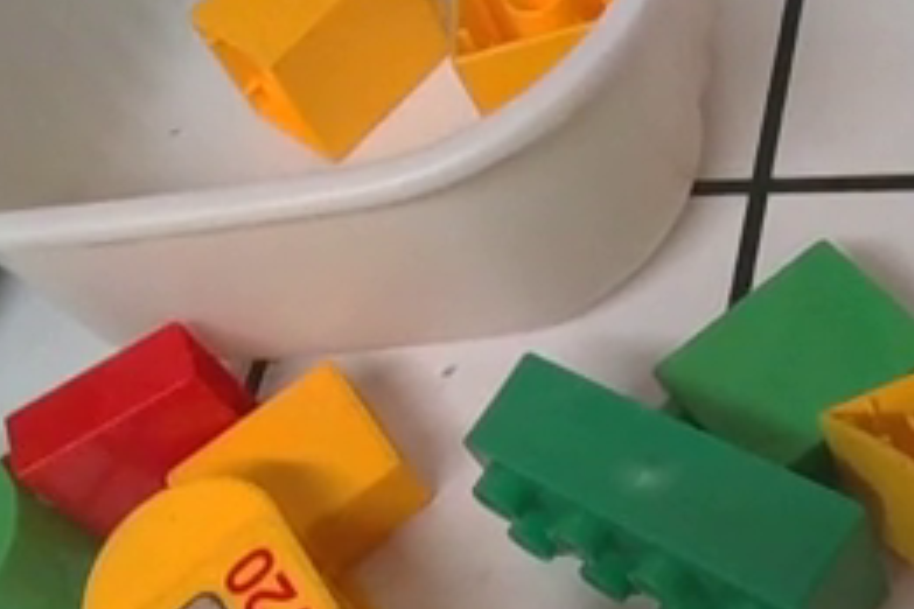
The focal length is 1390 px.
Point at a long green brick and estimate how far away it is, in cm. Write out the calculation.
Pixel: (751, 554)
Endpoints: (632, 593), (718, 441)
Apparent span = sqrt((718 - 632)^2 + (593 - 441)^2) = 175 px
True span: about 2.6 cm
Distance from the camera = focal length * true span / apparent span = 1390 * 2.6 / 175 = 20.7 cm
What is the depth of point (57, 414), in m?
0.254
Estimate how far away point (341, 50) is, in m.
0.290
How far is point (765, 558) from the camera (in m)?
0.197
